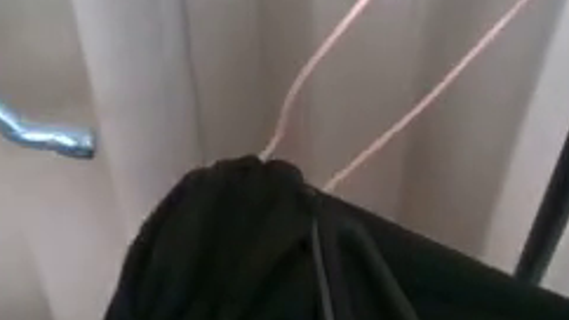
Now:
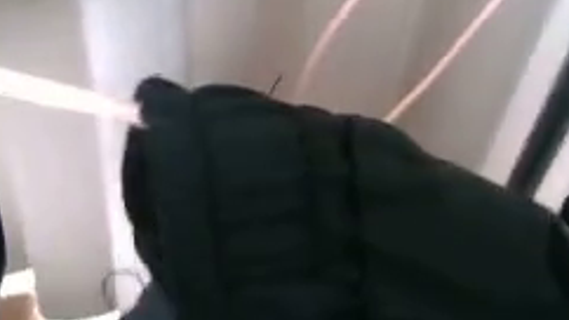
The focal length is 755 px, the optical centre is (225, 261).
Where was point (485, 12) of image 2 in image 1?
[488, 43]
